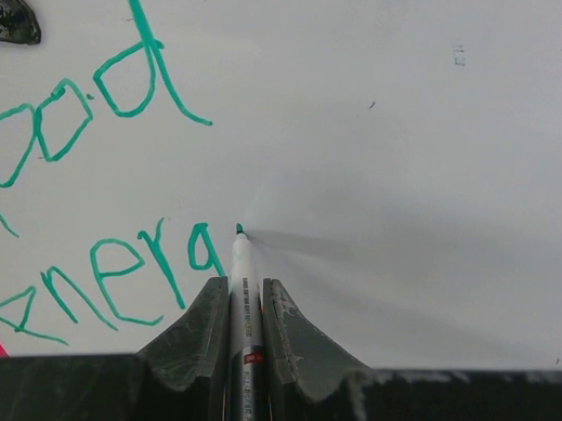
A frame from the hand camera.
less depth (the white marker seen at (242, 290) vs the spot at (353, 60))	the white marker seen at (242, 290)
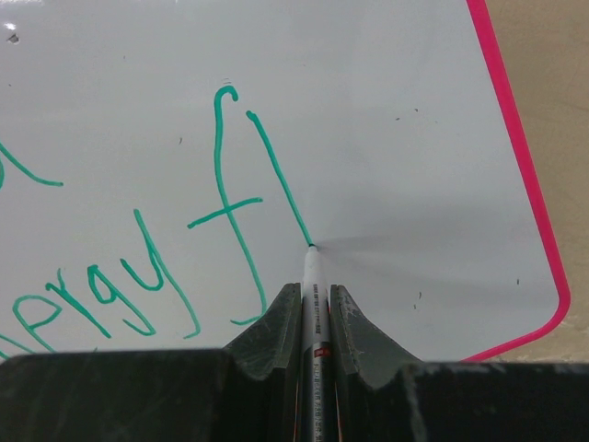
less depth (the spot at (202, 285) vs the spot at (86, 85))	the spot at (86, 85)
